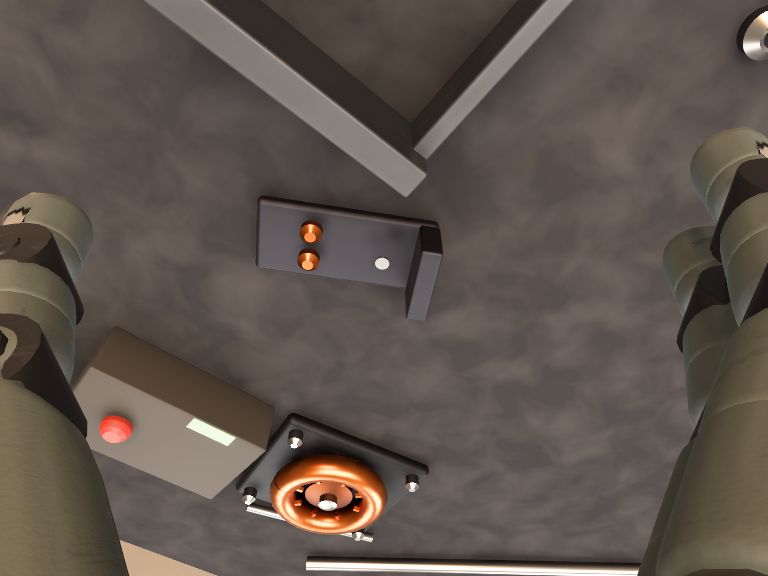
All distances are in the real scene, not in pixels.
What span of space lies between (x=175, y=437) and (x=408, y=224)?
275mm

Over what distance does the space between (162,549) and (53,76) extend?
574mm

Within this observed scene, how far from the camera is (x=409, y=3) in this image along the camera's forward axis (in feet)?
1.052

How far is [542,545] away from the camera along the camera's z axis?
67.0 centimetres

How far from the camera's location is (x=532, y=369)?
49.4 centimetres

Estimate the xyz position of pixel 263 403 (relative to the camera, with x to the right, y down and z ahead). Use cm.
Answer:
(-11.2, 10.8, 52.4)

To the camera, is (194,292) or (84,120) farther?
(194,292)

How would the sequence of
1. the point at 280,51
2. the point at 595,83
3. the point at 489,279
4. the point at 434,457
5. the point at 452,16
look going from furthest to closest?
the point at 434,457 → the point at 489,279 → the point at 595,83 → the point at 452,16 → the point at 280,51

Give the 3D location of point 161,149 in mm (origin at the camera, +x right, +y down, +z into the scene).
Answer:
(-149, -93, 377)

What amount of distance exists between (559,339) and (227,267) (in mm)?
277

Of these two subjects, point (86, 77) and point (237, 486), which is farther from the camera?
point (237, 486)

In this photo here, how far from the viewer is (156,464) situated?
1.660 ft

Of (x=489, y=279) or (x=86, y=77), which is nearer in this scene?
(x=86, y=77)

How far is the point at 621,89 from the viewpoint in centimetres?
34.7

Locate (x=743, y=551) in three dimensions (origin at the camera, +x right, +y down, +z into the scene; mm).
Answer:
(28, 20, 43)

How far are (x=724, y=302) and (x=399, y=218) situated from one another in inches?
11.90

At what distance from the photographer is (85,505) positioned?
6.3 cm

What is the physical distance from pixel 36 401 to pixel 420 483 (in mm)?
568

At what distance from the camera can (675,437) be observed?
1.791 ft

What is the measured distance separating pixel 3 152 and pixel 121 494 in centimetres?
40.4

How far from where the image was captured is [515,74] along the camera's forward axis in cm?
34.3

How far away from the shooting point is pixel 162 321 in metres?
0.469

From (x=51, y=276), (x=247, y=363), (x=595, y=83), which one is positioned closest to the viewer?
(x=51, y=276)
